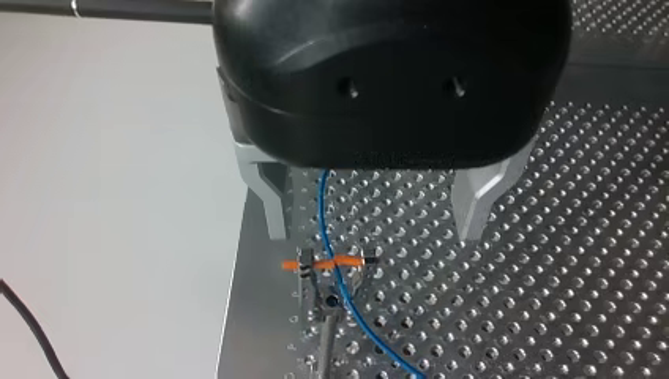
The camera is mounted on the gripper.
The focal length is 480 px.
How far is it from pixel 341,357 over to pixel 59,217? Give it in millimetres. about 279 mm
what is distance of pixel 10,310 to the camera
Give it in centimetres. about 37.1 cm
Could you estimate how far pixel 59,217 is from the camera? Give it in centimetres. about 42.3 cm
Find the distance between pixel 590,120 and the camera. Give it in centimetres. about 49.5 cm
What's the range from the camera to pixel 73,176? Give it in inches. about 17.8 in
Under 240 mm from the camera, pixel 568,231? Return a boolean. false
